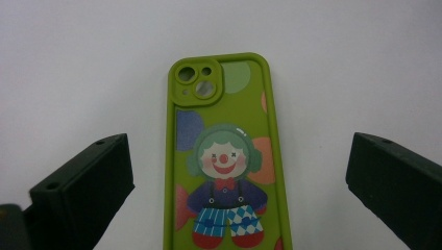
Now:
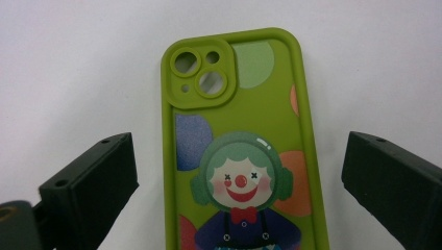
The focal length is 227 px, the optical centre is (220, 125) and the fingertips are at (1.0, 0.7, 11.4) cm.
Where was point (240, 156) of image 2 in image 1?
[224, 140]
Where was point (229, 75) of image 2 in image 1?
[218, 84]
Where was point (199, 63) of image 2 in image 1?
[196, 74]
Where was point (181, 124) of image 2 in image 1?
[181, 117]
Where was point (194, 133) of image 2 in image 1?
[190, 124]
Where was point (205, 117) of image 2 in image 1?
[199, 112]
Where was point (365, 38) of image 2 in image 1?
[316, 63]
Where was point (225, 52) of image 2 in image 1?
[216, 68]
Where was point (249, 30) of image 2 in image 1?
[233, 54]
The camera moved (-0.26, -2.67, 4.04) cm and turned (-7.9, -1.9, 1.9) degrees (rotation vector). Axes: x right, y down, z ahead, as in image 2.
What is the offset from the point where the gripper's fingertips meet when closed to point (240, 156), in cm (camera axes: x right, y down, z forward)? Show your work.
Match in image 1: (224, 140)
Lens distortion: small
Without the rotation = (224, 140) rotated by (7.9, 1.9, -1.9) degrees = (232, 108)
Parallax in y = 108 - 156 = -48 px
Pixels from centre = 108 - 125 = -17 px
Depth = (focal length * move down - pixels from centre * move ahead) / parallax = (227 * (-2.67) - (-17) * 4.04) / (-48) = (-606.09 - (-68.68)) / (-48) = -537.41 / (-48) = 11.2 cm
Right of the camera = (x - centre x) * depth / focal length = (240 - 220) * 11.2 / 227 = 1.0 cm
Down from the camera = (y - centre y) * depth / focal length = (156 - 125) * 11.2 / 227 = 1.5 cm
Offset = (right, down, depth) - fingertips = (1.0, 1.5, 11.2) - (1.0, 0.7, 11.4) = (0.0, 0.8, -0.2) cm
Between the fingers? yes
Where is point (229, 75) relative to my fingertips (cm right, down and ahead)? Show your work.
Match in image 1: (218, 84)
Lens distortion: small
Without the rotation = (218, 84) rotated by (7.9, 1.9, -1.9) degrees = (224, 51)
Parallax in y = 51 - 75 = -24 px
Pixels from centre = 51 - 125 = -74 px
Depth = (focal length * move down - pixels from centre * move ahead) / parallax = (227 * (-2.67) - (-74) * 4.04) / (-24) = (-606.09 - (-298.96)) / (-24) = -307.13 / (-24) = 12.8 cm
Right of the camera = (x - centre x) * depth / focal length = (229 - 220) * 12.8 / 227 = 0.5 cm
Down from the camera = (y - centre y) * depth / focal length = (75 - 125) * 12.8 / 227 = -2.8 cm
Offset = (right, down, depth) - fingertips = (0.5, -2.8, 12.8) - (1.0, 0.7, 11.4) = (-0.5, -3.5, 1.4) cm
Between the fingers? no
